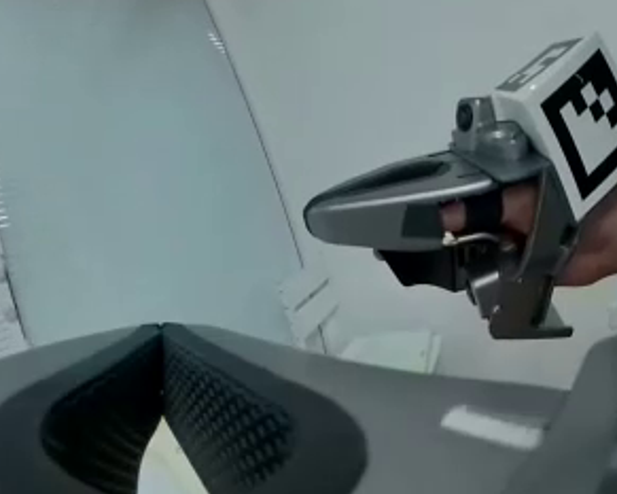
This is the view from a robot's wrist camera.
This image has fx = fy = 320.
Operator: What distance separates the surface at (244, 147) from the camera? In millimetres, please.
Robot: ~1245 mm.
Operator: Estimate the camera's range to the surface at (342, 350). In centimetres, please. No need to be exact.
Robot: ~145 cm.
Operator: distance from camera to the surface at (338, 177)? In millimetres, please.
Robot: ~1322 mm.
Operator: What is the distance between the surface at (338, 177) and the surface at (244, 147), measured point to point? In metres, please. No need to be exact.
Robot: ~0.39 m.
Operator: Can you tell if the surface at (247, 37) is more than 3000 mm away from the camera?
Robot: No.
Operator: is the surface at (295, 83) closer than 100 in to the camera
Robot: Yes.
